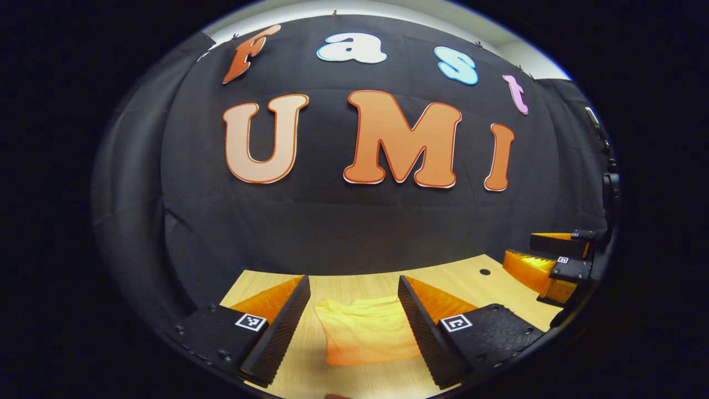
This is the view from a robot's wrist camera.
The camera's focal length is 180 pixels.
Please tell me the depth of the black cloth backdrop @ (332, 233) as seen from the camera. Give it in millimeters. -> The black cloth backdrop @ (332, 233) sits about 534 millimeters away.
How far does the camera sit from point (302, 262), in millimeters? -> Point (302, 262) sits about 561 millimeters away.
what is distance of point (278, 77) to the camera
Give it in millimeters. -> Point (278, 77) sits about 358 millimeters away.
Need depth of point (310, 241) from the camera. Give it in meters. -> Approximately 0.54 meters.
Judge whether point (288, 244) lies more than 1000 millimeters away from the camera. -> no
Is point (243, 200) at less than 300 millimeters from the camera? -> no
